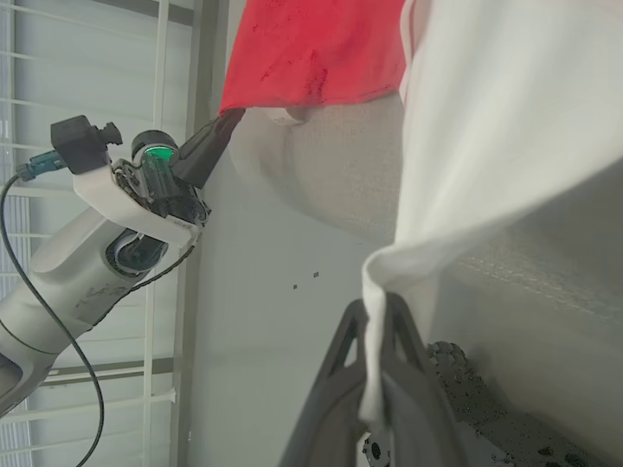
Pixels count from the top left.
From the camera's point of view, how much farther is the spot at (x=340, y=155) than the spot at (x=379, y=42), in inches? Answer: 2.7 inches.
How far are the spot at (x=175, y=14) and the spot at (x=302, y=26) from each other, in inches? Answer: 61.6 inches.
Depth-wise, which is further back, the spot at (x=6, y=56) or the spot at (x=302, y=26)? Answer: The spot at (x=6, y=56).
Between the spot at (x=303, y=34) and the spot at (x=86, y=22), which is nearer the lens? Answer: The spot at (x=303, y=34).
